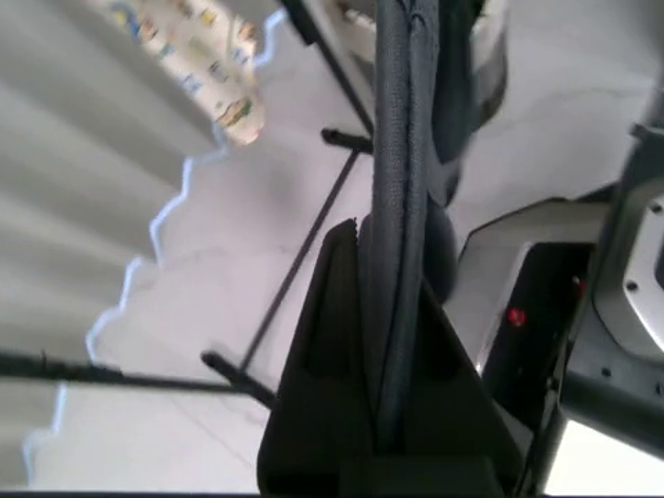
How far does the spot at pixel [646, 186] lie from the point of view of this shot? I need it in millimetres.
approximately 342 millimetres
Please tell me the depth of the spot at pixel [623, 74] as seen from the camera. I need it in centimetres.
approximately 104.4 centimetres
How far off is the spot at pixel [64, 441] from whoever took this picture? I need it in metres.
approximately 1.319 metres
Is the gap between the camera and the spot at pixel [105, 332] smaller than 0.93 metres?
no
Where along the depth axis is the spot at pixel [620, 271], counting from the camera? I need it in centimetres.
approximately 32.0 centimetres
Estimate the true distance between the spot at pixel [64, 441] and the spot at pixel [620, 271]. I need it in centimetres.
approximately 153.2 centimetres
